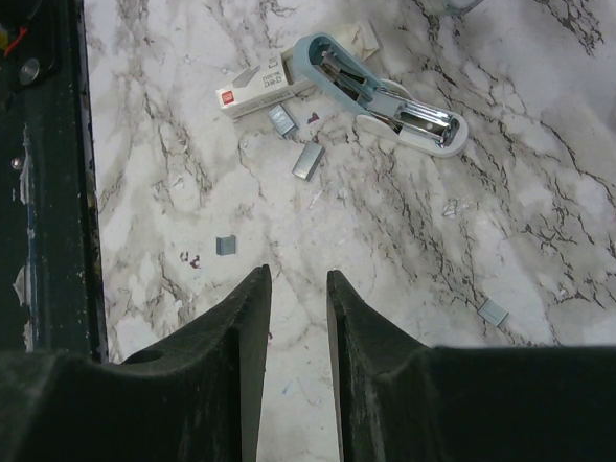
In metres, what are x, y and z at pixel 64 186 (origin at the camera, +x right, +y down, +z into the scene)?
(-0.229, -0.042, 0.384)

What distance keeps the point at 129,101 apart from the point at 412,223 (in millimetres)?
281

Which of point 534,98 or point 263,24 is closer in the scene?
point 534,98

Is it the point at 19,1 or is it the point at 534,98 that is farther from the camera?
the point at 19,1

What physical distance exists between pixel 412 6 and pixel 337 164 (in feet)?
0.40

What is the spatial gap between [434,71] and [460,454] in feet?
0.89

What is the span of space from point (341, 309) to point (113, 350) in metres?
0.28

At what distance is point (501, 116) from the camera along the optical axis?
240 millimetres

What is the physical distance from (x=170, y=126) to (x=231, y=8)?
0.11m

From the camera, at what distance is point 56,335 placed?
13.71 inches

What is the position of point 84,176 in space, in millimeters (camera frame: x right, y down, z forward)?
(-210, -52, 384)

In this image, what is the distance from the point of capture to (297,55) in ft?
0.73

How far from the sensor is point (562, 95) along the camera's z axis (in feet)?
0.75

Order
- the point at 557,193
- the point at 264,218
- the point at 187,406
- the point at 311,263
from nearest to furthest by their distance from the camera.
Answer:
the point at 187,406, the point at 557,193, the point at 311,263, the point at 264,218

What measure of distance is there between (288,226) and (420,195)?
0.09m

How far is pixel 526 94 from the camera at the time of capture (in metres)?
0.24

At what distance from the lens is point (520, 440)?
0.097 feet

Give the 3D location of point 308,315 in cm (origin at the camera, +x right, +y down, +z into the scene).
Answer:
(0.0, 5.4, 26.4)

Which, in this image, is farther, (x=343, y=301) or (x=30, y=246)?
(x=30, y=246)

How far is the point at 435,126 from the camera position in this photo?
244 millimetres

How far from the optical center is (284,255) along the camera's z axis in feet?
0.92

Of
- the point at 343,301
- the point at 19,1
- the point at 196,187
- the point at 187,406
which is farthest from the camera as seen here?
the point at 19,1

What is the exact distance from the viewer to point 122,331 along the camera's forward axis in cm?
32.2
